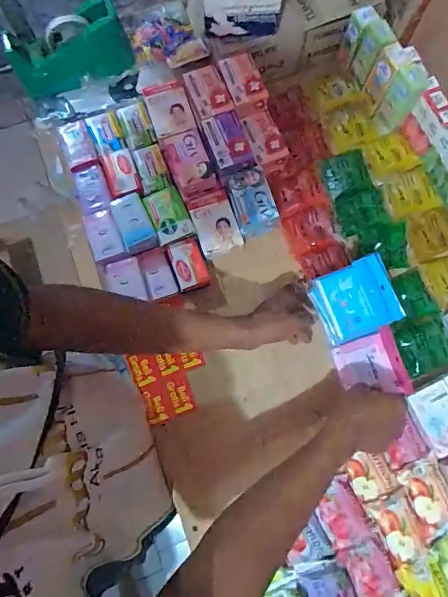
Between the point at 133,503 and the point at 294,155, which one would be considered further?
the point at 294,155

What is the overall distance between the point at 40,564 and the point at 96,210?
0.52 meters

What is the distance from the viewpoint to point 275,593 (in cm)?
57.5

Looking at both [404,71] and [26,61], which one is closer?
[404,71]

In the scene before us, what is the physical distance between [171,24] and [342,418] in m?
0.70

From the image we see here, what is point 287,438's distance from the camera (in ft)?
2.08

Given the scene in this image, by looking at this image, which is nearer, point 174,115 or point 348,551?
point 348,551

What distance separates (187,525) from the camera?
0.62 metres

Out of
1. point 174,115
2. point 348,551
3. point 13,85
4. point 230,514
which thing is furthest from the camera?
point 13,85

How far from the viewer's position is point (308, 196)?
0.69 m

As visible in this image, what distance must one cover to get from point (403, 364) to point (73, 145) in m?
0.64

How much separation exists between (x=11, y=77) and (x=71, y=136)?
112.7cm

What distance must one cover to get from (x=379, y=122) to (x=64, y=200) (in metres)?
1.26

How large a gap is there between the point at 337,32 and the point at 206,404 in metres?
0.65

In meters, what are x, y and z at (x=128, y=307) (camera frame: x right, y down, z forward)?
(-0.115, 0.010, 0.511)

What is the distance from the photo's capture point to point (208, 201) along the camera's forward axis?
0.69 metres

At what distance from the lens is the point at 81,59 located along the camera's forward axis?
2.377 feet

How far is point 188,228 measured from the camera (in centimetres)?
65.6

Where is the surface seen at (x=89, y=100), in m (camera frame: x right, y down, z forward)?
(-0.238, -0.349, 0.741)

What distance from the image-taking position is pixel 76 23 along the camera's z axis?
679 mm

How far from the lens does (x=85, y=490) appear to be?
37.5 cm

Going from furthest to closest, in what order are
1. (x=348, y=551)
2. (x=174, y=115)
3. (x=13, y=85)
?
(x=13, y=85) > (x=174, y=115) > (x=348, y=551)

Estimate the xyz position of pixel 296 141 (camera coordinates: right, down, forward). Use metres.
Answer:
(0.121, -0.263, 0.701)
